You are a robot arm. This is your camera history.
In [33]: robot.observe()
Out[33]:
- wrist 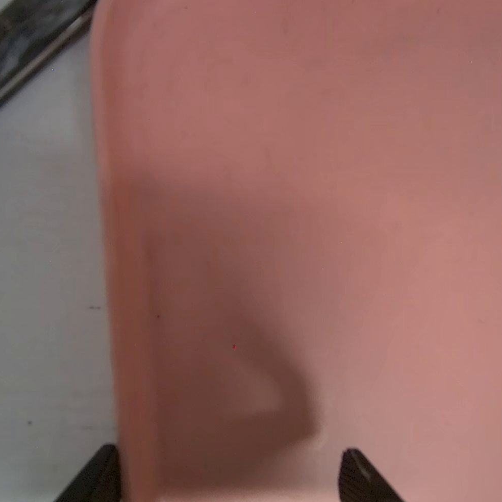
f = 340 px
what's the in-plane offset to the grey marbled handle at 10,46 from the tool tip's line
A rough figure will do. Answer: Left: 6 centimetres, up: 10 centimetres
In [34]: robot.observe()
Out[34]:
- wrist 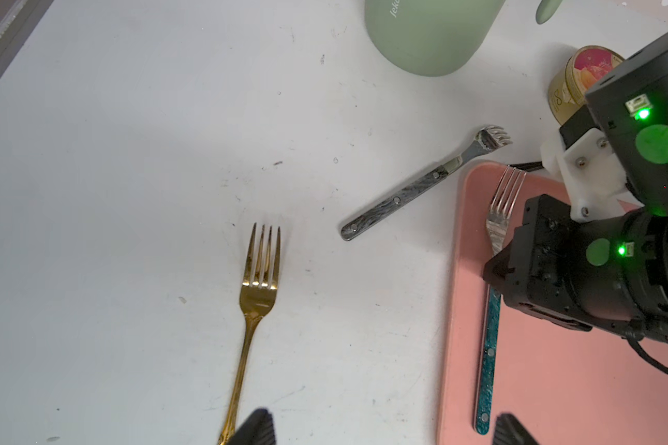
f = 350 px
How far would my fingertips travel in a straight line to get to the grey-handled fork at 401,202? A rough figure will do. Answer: 23 centimetres
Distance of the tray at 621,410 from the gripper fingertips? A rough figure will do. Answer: 31 centimetres
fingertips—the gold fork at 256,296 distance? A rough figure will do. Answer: 20 centimetres
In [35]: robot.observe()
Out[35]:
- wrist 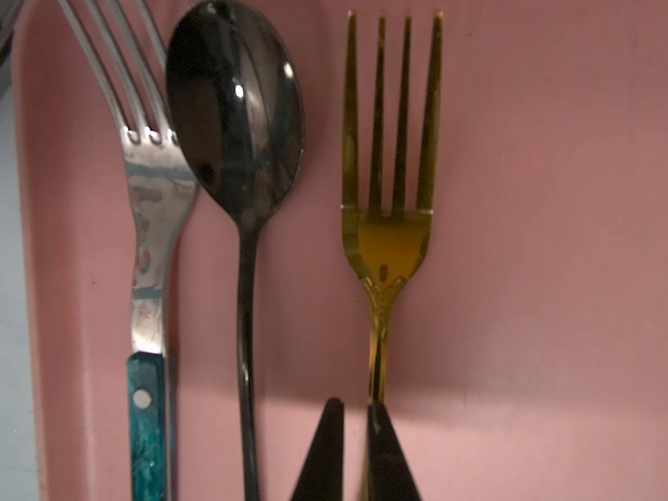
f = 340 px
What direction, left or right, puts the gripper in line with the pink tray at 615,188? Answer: Right
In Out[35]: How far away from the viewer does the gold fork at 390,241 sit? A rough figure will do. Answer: 10 centimetres
